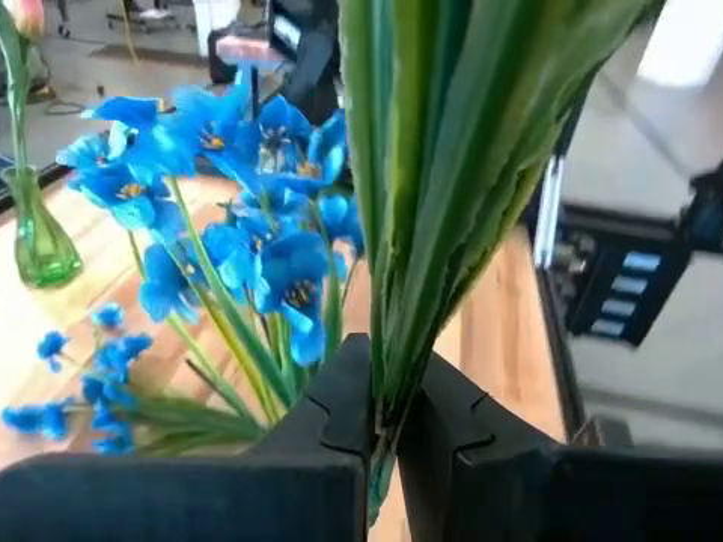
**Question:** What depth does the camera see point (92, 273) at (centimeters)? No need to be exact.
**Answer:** 57 cm

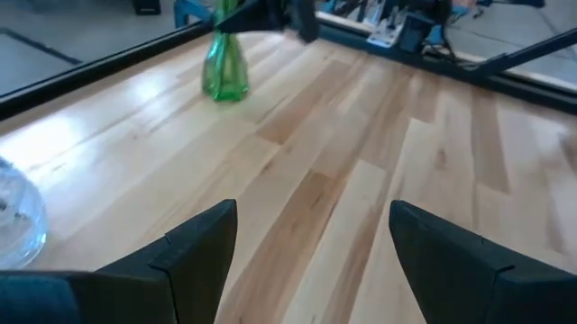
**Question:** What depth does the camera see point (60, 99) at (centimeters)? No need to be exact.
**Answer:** 37 cm

